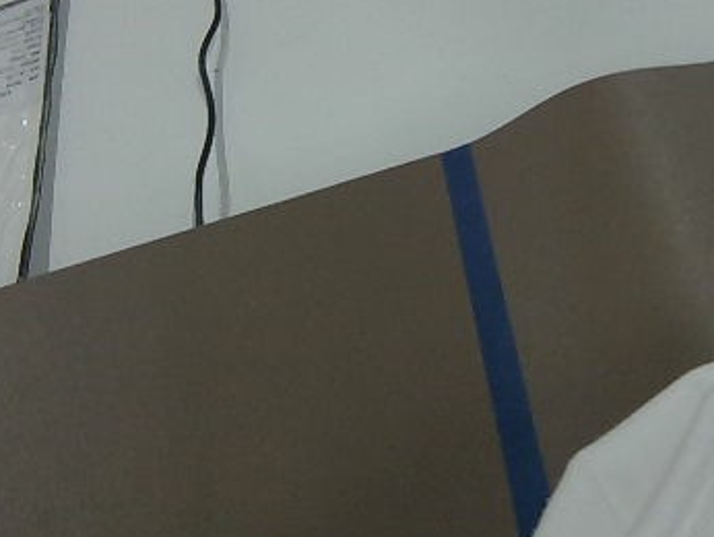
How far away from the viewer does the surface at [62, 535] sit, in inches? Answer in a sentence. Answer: The distance from the camera to the surface at [62, 535] is 11.5 inches.
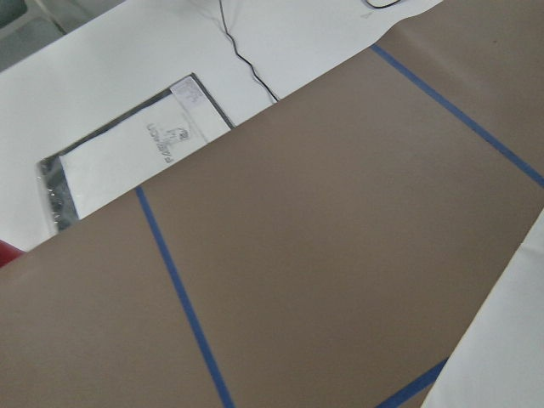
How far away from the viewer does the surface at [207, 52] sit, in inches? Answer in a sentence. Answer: The distance from the camera to the surface at [207, 52] is 33.1 inches.
